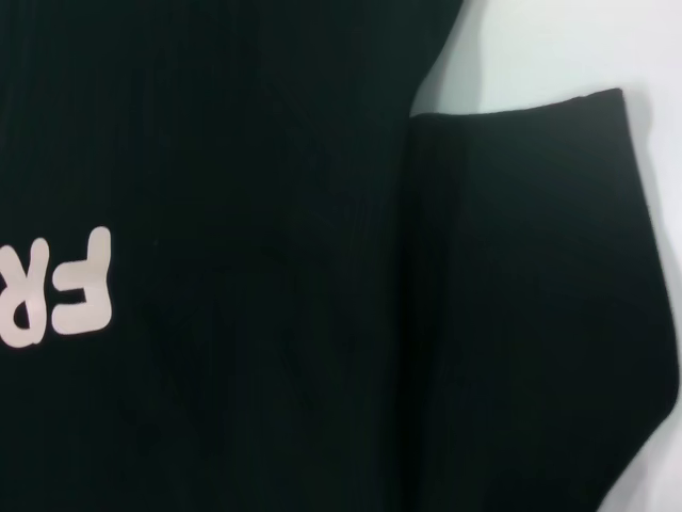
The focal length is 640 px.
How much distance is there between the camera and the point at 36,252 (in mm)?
314

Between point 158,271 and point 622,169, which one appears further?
point 158,271

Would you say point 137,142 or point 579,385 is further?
point 137,142

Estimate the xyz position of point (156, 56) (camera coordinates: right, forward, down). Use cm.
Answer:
(-9.4, 31.8, -9.8)

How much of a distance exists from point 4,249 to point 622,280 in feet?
0.929

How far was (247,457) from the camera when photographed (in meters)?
0.242

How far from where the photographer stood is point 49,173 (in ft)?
1.070

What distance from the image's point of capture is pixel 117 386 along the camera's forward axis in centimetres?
27.4

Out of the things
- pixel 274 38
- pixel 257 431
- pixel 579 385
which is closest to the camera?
pixel 579 385

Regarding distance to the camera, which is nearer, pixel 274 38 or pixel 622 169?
pixel 622 169

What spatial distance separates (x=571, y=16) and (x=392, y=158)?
0.269ft

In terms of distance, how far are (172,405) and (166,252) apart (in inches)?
2.61

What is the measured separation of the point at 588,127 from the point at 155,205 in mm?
185

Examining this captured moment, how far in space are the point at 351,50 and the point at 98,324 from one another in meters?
0.162

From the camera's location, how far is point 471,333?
22.2cm

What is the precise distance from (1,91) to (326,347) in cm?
25.1

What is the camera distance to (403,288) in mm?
238

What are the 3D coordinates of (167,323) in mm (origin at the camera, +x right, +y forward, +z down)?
(-76, 273, 28)

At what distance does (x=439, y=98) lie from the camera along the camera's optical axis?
25.1 centimetres

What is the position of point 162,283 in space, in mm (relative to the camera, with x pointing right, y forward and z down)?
(-80, 280, 11)

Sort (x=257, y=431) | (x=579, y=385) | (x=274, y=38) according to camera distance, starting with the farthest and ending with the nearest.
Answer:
(x=274, y=38)
(x=257, y=431)
(x=579, y=385)

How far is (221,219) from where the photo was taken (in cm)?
27.7

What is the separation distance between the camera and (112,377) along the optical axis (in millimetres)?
277
